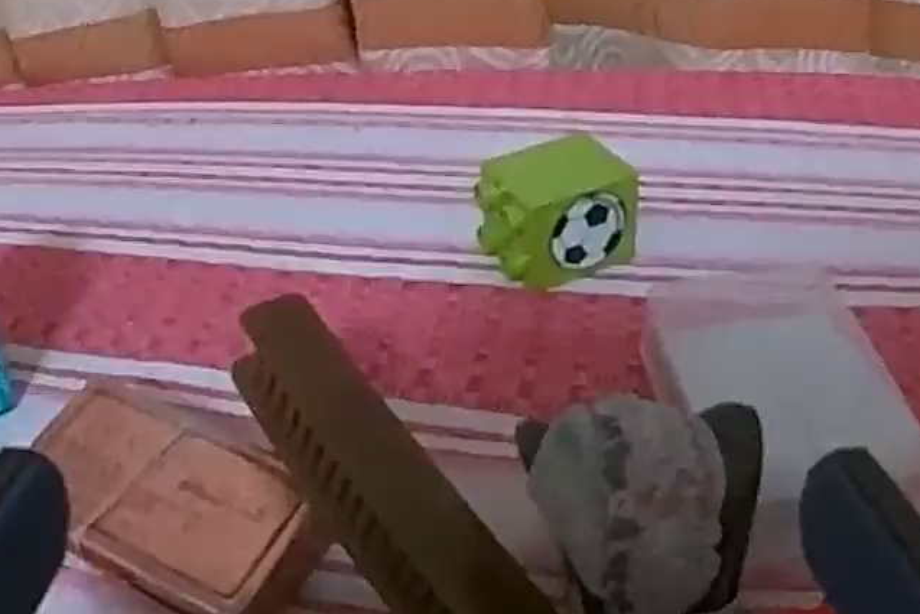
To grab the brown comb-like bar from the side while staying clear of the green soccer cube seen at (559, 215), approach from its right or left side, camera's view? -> Left
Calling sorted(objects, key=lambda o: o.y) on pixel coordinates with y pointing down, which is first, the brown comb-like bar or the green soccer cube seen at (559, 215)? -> The green soccer cube
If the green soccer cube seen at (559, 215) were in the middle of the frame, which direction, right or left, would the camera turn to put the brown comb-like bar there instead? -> Left
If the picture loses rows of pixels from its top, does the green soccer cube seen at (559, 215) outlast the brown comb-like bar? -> No
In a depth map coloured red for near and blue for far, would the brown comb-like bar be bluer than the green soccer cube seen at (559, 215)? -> No
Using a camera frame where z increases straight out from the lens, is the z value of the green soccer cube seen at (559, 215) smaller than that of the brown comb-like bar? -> No
